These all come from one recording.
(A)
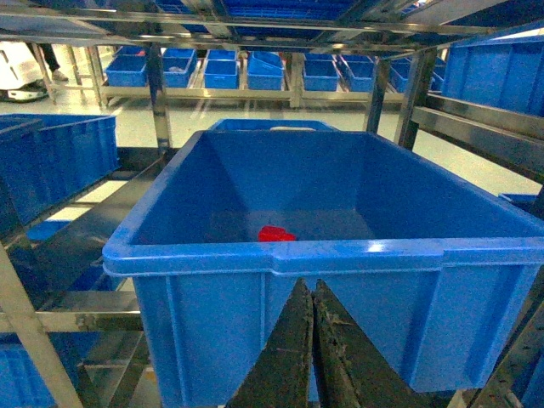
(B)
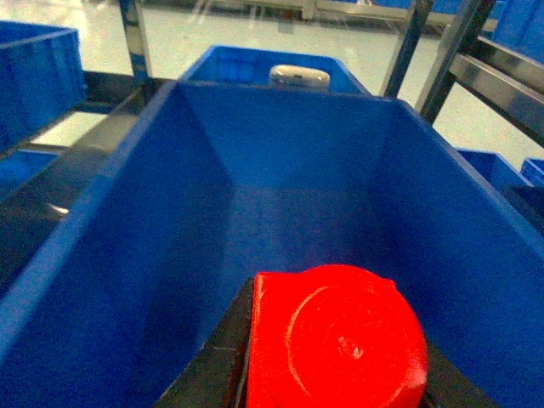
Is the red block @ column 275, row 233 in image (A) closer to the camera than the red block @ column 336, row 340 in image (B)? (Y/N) N
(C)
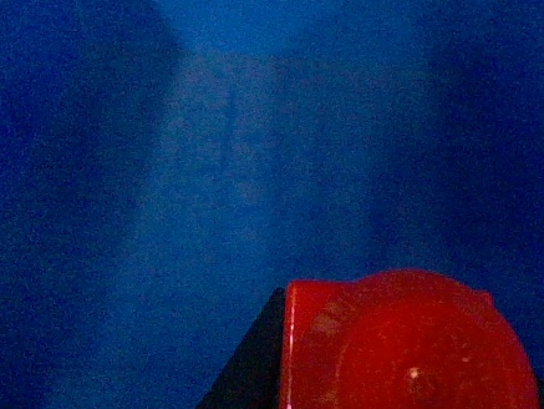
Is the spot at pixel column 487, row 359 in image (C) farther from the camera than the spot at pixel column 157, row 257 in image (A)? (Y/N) N
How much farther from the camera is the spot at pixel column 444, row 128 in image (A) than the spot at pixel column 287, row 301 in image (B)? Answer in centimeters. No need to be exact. 78 centimetres
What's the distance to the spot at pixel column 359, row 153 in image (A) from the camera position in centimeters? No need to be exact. 70 centimetres
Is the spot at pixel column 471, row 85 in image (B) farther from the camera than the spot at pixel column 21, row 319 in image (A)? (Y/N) Y
